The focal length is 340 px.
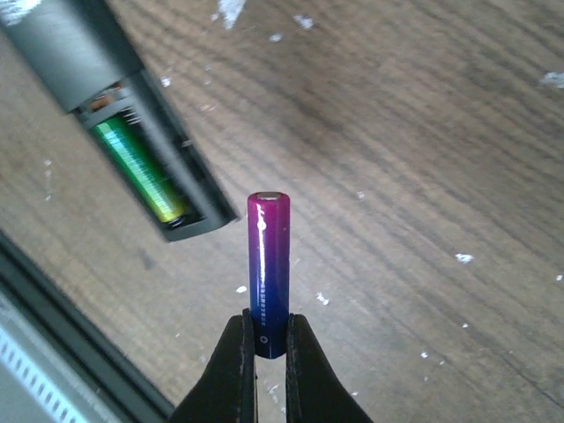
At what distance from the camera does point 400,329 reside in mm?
185

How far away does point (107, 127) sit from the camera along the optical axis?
0.115 meters

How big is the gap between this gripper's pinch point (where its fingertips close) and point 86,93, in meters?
0.095

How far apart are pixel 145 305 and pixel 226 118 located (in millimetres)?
151

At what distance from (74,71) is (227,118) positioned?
100 mm

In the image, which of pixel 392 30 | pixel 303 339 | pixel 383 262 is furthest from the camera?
pixel 383 262

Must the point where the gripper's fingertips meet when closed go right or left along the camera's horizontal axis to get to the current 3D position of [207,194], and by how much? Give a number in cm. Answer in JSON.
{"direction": "left", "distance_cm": 2.8}

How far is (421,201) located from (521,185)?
0.138 feet

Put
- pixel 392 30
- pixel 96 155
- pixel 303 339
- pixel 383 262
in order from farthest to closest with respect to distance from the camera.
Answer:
pixel 96 155 → pixel 383 262 → pixel 392 30 → pixel 303 339

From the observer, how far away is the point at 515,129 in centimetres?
14.8

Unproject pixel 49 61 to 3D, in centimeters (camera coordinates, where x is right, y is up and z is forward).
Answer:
(-7.0, 4.6, 10.4)

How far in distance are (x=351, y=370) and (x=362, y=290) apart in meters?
0.052

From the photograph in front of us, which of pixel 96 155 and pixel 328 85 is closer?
pixel 328 85

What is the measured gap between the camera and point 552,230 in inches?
5.92

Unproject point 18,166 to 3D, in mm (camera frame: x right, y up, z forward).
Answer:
(-213, 36, 276)

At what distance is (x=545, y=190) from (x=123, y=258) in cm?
25.6

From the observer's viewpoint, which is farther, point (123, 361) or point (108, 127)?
point (123, 361)

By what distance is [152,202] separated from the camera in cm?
12.9

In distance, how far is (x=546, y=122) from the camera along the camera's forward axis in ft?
0.471

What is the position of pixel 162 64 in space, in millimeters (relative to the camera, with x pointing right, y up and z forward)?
(-71, 89, 207)

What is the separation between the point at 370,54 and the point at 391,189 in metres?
0.066

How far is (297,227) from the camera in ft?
0.641

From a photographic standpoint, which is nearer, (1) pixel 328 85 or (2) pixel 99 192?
(1) pixel 328 85

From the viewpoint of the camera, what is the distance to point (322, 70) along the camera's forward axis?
17.3 cm

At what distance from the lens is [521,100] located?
14.5cm

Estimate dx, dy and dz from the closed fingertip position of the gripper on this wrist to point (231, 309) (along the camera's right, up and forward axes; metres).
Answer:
(-0.034, -0.030, 0.129)

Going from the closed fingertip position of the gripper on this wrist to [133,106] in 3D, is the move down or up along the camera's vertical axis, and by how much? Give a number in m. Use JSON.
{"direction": "up", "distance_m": 0.069}
